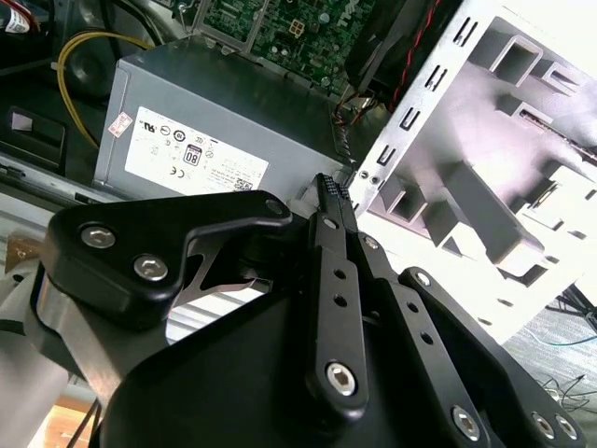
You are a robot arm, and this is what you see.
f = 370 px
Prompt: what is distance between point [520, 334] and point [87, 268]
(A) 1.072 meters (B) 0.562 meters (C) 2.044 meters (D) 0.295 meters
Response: (C) 2.044 meters

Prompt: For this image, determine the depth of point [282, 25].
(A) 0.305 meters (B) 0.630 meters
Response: (A) 0.305 meters

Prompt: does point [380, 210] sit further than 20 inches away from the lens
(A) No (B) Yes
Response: (A) No

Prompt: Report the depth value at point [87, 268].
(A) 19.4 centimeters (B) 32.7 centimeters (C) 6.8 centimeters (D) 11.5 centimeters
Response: (C) 6.8 centimeters

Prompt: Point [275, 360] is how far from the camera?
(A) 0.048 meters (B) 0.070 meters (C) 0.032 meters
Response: (B) 0.070 meters

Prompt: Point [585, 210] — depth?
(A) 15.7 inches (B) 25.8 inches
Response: (A) 15.7 inches

